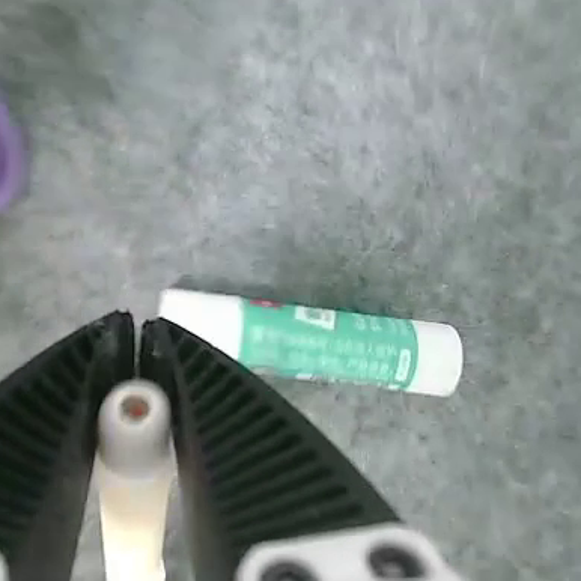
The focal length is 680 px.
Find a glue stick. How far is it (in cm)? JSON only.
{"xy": [315, 345], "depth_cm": 18.1}
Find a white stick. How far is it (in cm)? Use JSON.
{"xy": [133, 465], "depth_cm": 11.4}
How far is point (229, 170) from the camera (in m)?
0.194
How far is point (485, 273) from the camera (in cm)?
20.3
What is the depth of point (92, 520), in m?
0.201
